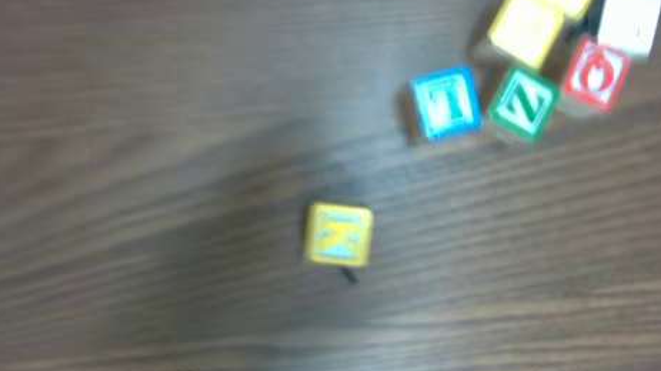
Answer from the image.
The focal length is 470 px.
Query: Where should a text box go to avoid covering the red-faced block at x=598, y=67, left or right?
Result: Left.
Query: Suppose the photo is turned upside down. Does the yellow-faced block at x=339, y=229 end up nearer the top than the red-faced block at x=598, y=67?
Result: Yes.
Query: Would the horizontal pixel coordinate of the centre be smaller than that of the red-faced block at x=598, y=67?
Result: Yes.
